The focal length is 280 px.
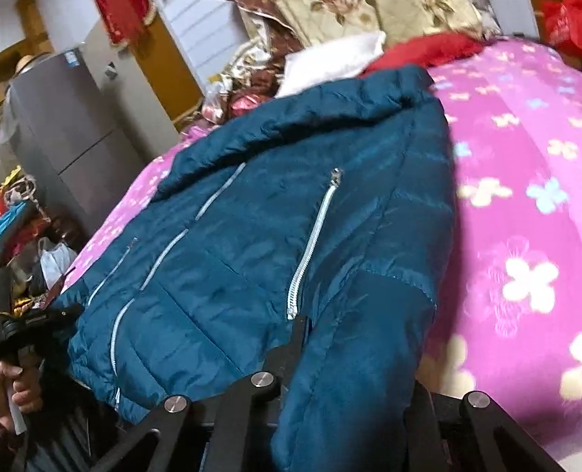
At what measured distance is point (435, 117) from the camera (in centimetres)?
24.4

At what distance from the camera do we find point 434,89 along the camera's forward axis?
42.0 cm

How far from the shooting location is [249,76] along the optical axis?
1.077 m

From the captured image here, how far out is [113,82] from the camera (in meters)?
1.521

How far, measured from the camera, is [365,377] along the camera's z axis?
0.068 metres

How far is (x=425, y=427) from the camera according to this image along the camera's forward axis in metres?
0.055

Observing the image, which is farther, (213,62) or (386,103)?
(213,62)

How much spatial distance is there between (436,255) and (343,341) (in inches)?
2.27

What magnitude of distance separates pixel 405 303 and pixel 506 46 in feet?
3.021

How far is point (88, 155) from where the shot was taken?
4.097 ft

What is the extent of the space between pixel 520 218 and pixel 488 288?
6.5 centimetres

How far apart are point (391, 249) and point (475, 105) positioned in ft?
1.124

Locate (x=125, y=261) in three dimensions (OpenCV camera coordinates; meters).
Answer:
(-0.244, 0.034, 0.365)

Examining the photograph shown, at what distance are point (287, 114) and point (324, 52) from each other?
680 millimetres

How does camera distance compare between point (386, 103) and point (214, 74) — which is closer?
point (386, 103)

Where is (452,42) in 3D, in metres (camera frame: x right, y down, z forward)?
(0.453, -0.588, 0.589)

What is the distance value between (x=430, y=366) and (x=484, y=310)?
0.041 metres

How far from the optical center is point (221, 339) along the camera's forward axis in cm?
15.1

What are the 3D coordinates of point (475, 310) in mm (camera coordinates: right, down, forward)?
(93, 37, 119)

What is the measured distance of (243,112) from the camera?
1.095 metres

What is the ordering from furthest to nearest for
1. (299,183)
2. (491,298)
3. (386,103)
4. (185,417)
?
(386,103)
(299,183)
(491,298)
(185,417)

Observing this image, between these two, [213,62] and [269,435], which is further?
[213,62]

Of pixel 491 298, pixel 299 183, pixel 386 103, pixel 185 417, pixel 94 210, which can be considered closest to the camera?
pixel 185 417
